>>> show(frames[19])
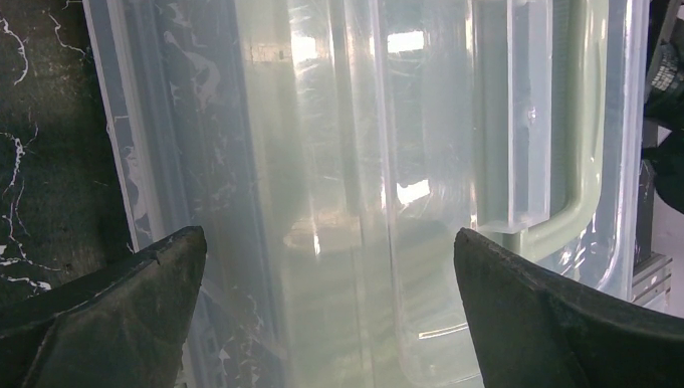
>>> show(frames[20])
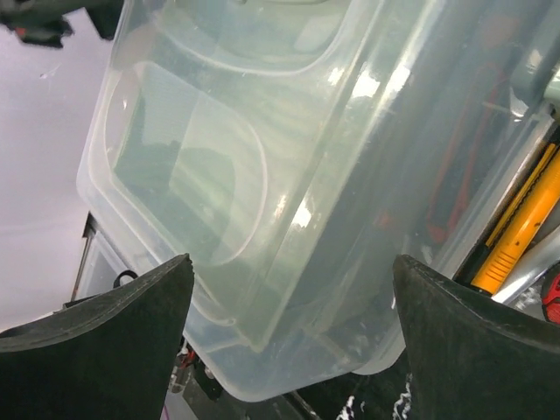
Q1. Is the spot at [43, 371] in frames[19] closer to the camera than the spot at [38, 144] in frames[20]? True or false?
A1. True.

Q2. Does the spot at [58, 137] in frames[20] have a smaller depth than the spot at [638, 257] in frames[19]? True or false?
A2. True.

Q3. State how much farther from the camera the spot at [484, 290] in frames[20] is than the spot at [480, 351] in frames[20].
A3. 189 millimetres.

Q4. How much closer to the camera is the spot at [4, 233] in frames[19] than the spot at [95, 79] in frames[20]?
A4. 346 millimetres.

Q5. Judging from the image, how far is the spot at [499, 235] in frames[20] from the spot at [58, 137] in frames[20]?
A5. 615 millimetres.

